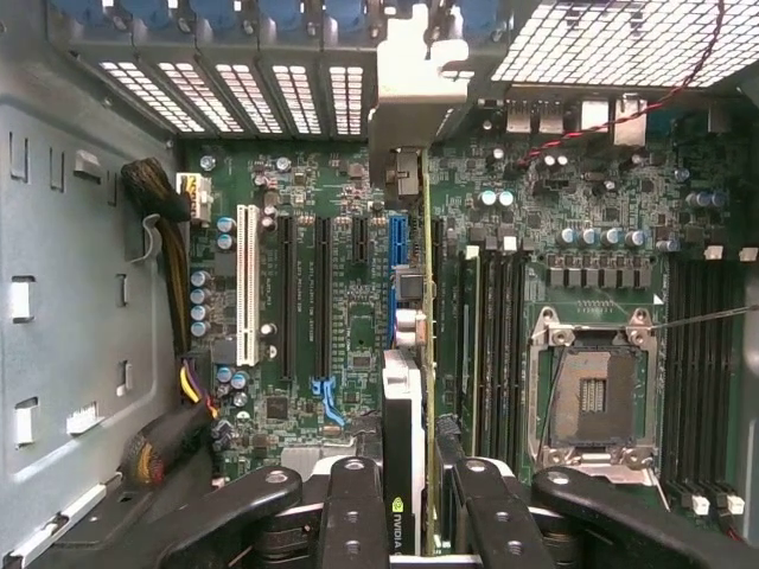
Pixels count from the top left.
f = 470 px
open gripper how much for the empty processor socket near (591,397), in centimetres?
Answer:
4.7cm.
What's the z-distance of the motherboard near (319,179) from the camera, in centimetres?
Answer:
26.0cm.
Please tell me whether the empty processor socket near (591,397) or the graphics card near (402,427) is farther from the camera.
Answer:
The empty processor socket.
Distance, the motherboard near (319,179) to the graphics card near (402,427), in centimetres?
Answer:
16.9cm.
